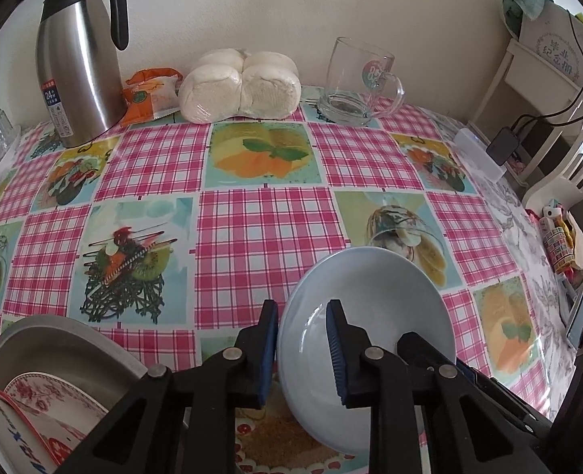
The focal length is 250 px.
Question: Which one's further back, pixel <279, 266> or pixel <358, 452>?
Answer: pixel <279, 266>

Question: Pixel <373, 196>: how much farther than pixel <151, 196>?
Answer: 3.6cm

Question: Is it the case that pixel <364, 294> is closer to the camera than pixel <189, 113>?
Answer: yes

Question: For the log: distance between pixel <364, 294> and pixel <189, 113>?
Answer: 26.8cm

Question: depth of pixel <321, 191>
Answer: 23.3cm

